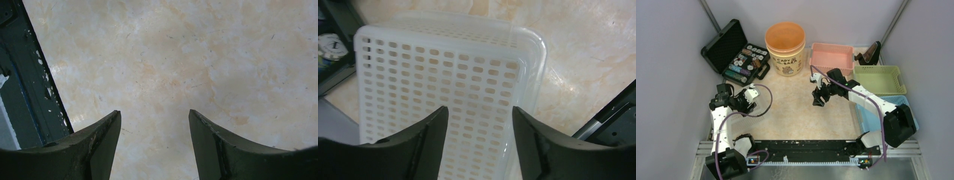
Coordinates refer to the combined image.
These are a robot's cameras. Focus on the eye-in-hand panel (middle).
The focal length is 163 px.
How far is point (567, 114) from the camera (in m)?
0.25
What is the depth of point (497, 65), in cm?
15.7
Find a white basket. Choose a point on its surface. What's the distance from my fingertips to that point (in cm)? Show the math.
Where the fingertips would meet: pixel (479, 110), depth ≈ 14.9 cm
White basket: pixel (442, 86), depth ≈ 17.4 cm
Ahead = object depth − fingertip depth = 17.4 − 14.9 = 2.5 cm
Right of the fingertips ≈ -4.0 cm
Down from the fingertips ≈ -2.3 cm
Total distance = √(ahead² + right² + down²) = √(2.5² + (-4.0)² + (-2.3)²) = 5.2 cm
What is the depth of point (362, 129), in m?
0.21
